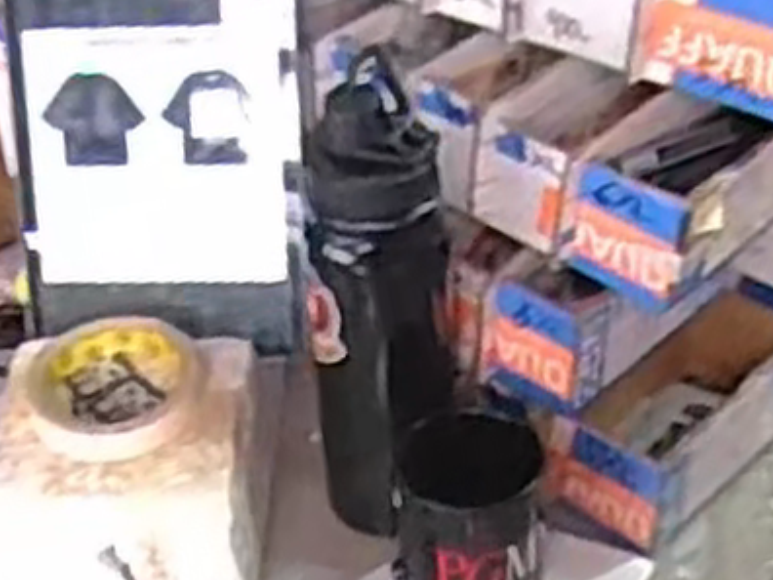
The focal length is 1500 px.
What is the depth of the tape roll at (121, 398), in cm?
82.0
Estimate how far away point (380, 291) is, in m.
0.77
